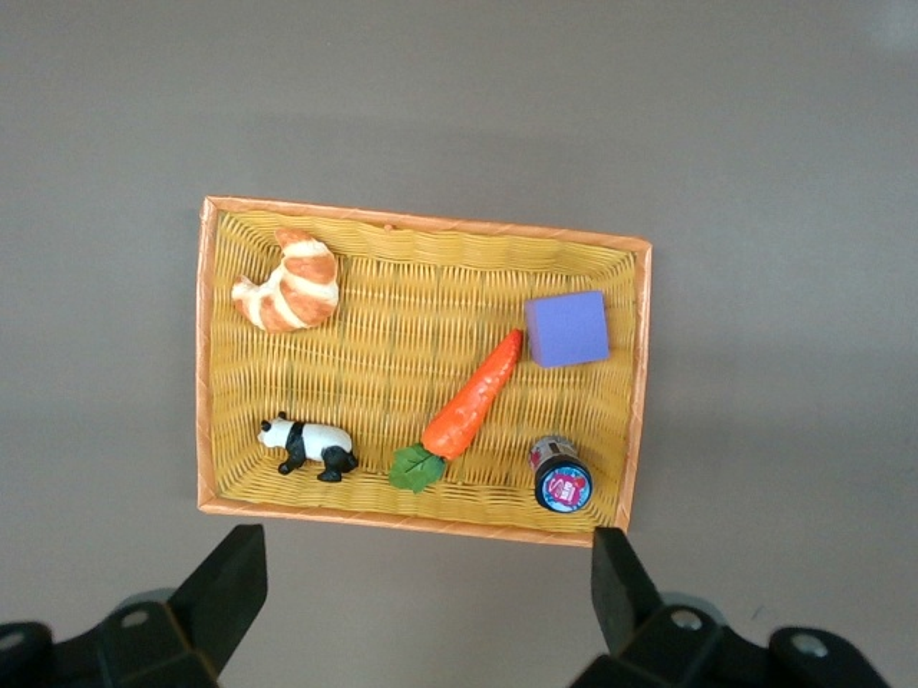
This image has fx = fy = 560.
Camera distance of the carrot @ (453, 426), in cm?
about 52.0 centimetres
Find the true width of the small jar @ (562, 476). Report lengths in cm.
about 4.5 centimetres
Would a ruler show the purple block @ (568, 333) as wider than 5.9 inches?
no
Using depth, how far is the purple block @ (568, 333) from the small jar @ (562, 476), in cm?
about 12.3 centimetres
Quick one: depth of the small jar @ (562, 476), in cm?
about 47.5 centimetres
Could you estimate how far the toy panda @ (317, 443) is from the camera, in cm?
about 52.5 centimetres
